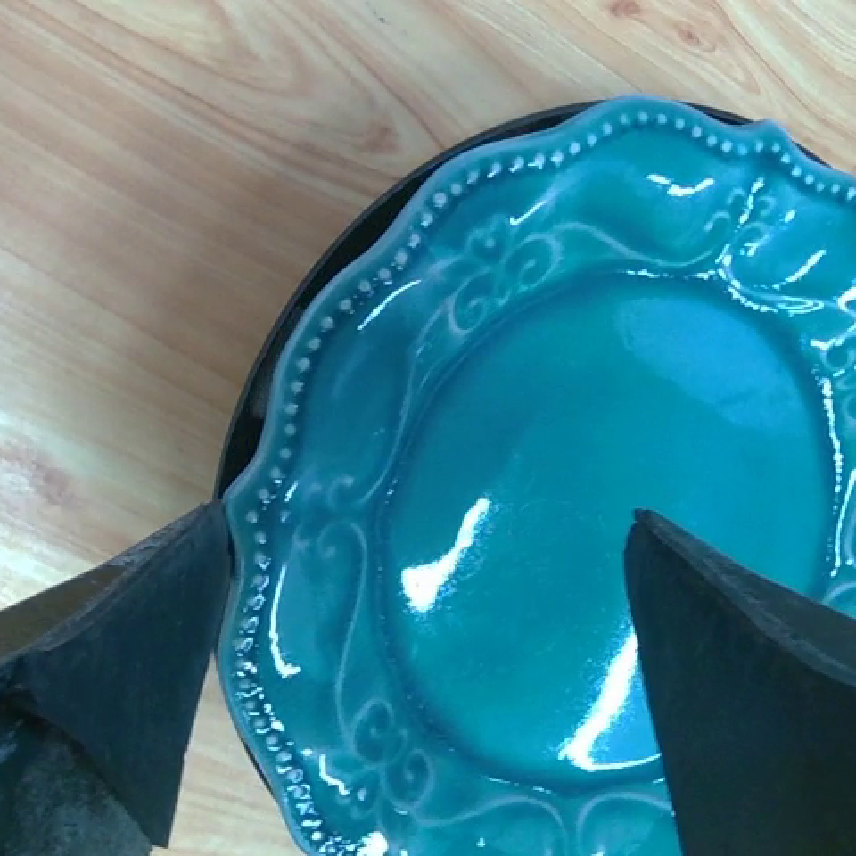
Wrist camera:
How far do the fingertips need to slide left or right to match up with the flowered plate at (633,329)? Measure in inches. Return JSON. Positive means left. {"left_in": -1.9}
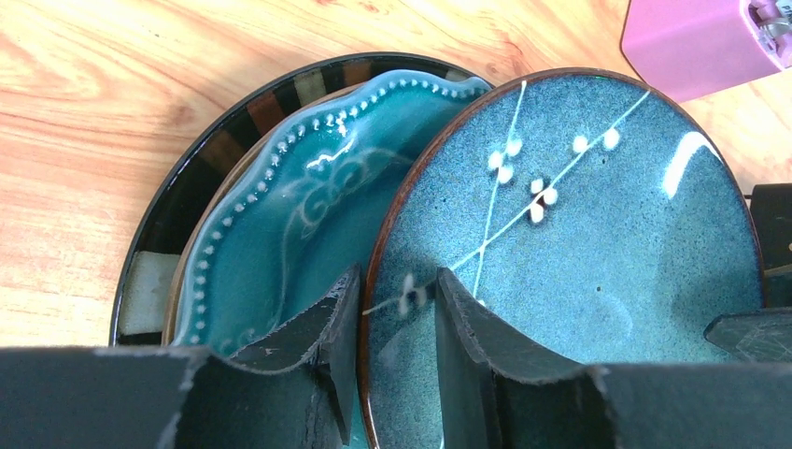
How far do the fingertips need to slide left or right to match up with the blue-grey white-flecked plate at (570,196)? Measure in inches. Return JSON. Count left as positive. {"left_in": -2.9}
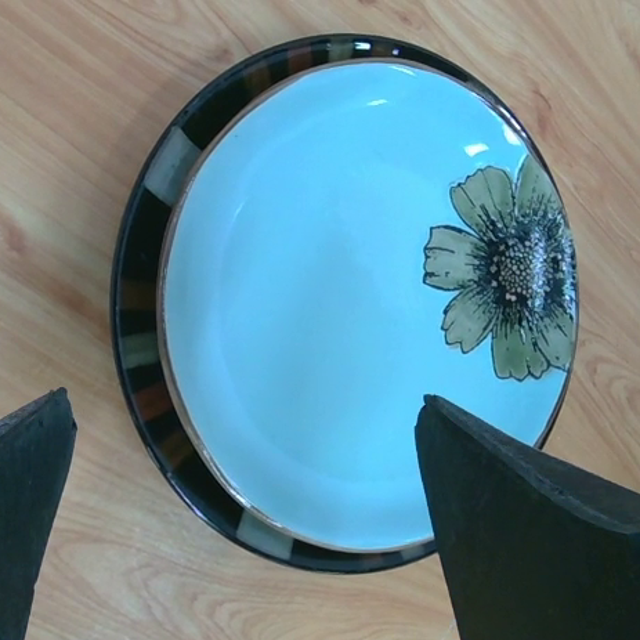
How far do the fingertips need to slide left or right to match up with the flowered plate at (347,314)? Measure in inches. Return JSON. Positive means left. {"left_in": -1.7}
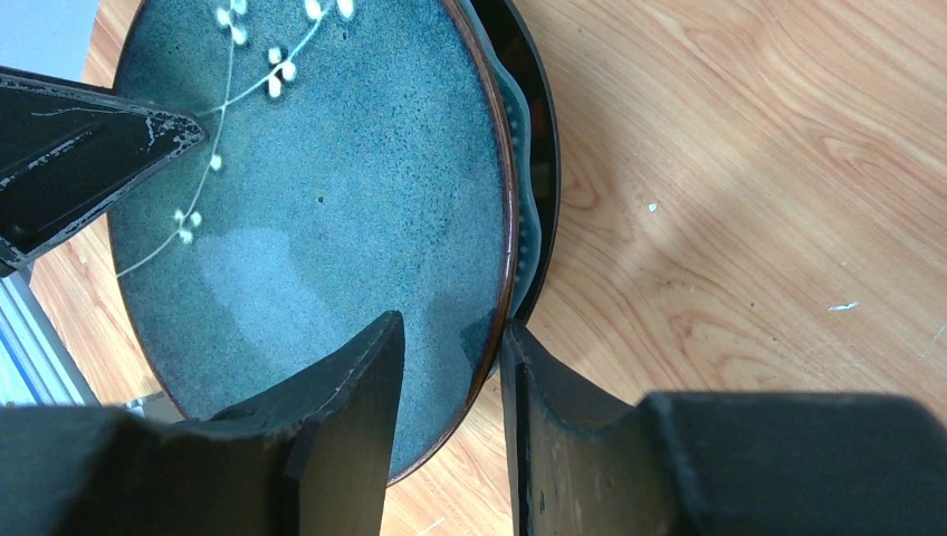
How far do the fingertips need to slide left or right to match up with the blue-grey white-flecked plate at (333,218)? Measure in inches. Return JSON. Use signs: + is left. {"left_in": 1.8}
